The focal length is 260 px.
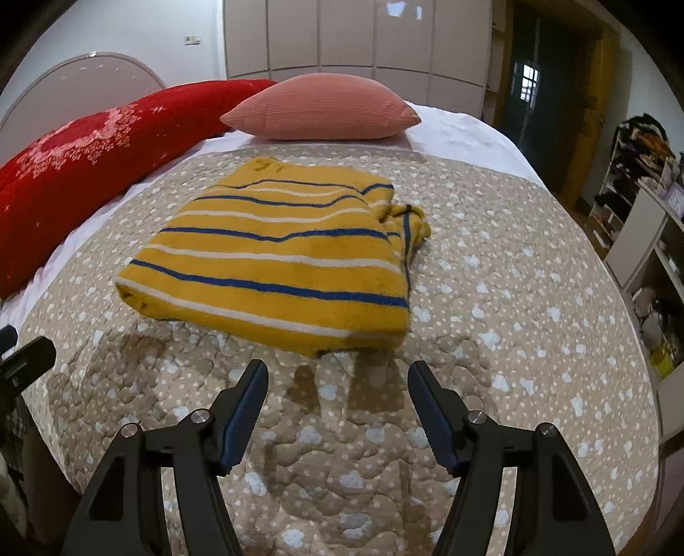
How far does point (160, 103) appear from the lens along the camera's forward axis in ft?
1.351

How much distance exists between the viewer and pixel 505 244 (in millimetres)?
256

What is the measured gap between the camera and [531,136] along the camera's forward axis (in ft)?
6.033

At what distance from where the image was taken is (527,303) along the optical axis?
196 mm

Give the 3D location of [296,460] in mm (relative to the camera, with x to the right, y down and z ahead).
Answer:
(-22, 91, 122)

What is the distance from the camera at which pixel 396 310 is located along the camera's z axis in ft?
0.461

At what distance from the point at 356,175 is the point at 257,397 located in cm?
20.8

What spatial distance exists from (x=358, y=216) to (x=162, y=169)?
0.594m

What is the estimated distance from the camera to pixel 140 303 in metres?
0.167

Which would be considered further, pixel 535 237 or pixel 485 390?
pixel 535 237

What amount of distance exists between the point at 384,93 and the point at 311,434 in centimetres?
54.8

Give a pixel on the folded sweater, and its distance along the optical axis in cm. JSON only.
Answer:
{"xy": [278, 257], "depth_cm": 16.5}

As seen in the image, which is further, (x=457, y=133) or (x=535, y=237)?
(x=457, y=133)

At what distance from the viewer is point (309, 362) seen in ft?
0.548

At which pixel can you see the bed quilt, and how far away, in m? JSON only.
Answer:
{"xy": [513, 300], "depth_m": 0.200}

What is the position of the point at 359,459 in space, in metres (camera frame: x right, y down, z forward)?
(0.012, 0.091, 0.125)

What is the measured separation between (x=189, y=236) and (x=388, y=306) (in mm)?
152

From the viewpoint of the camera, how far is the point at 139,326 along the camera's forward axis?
0.589 feet

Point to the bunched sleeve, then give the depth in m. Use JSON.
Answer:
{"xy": [408, 223], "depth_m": 0.222}

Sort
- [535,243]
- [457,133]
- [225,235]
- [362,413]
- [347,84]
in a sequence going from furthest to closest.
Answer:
[457,133] → [347,84] → [535,243] → [225,235] → [362,413]
